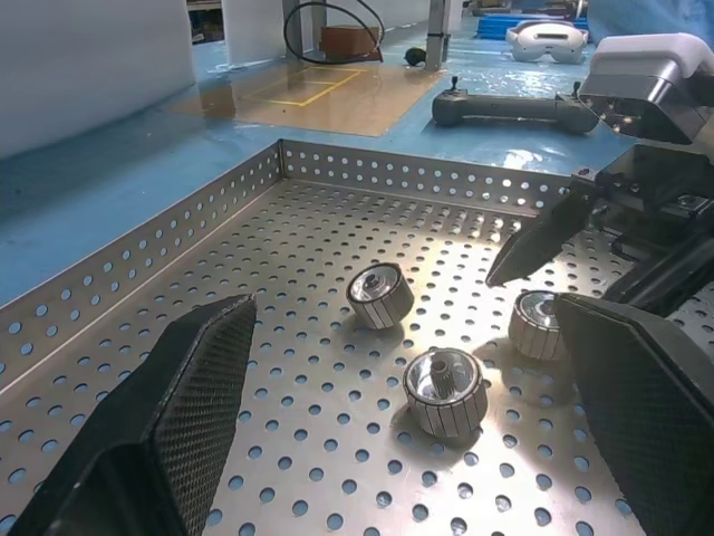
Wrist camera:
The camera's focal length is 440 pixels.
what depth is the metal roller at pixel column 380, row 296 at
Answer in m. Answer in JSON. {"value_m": 0.237}
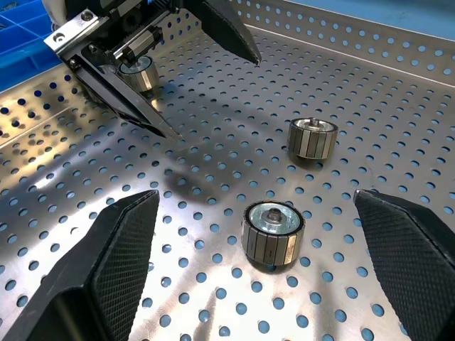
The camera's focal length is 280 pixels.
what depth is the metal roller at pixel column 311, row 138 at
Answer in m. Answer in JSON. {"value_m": 0.198}
